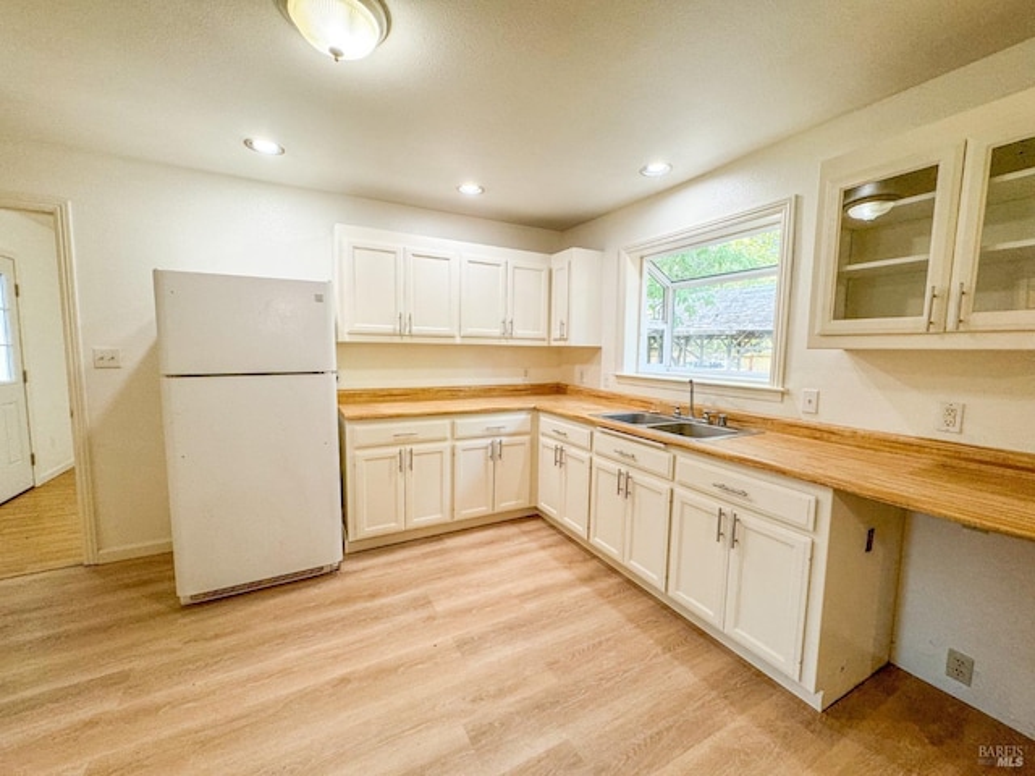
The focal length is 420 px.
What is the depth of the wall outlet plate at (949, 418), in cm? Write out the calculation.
Edge pixels: (950, 401), (950, 434)
Real size ≈ 12.4 cm
Size in pixels = 434 - 401 = 33 px
Distance = focal length × real size / size in pixels = 420 × 12.4 / 33 = 157.8 cm
